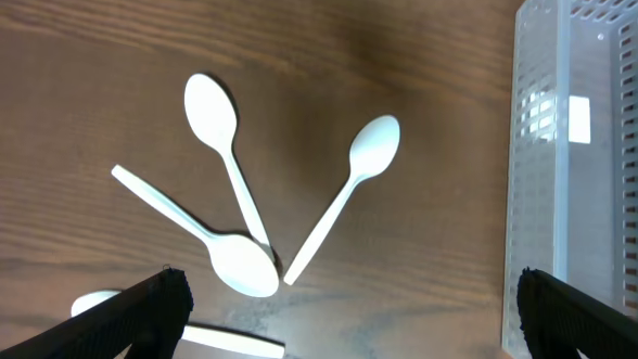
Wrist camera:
<question>If the image were rotated by 180 degrees, would the white plastic spoon at x=377, y=140 lie to the right or left of the white handle at x=143, y=190?</question>
<answer>Left.</answer>
<question>If a detector's box for the white plastic spoon at x=377, y=140 landed squarely on the white handle at x=143, y=190, is the box displaced to the left or right of where it belongs?</question>
<answer>Left.</answer>
